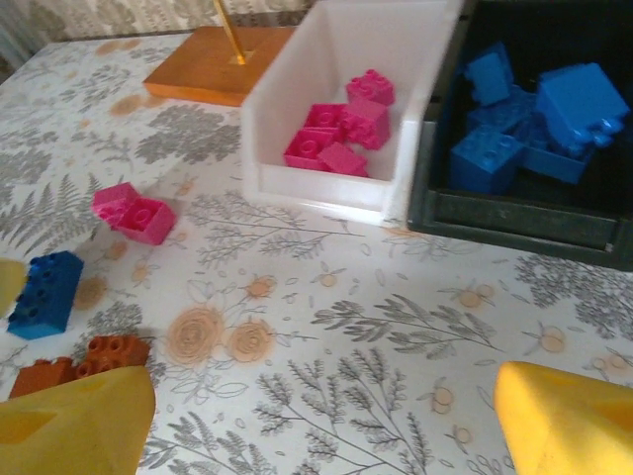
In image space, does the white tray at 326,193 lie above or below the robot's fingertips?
above

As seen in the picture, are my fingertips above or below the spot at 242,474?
above

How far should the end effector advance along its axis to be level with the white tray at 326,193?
17.4 centimeters

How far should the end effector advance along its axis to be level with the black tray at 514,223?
12.7 centimeters

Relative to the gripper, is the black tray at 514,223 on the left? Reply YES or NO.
NO

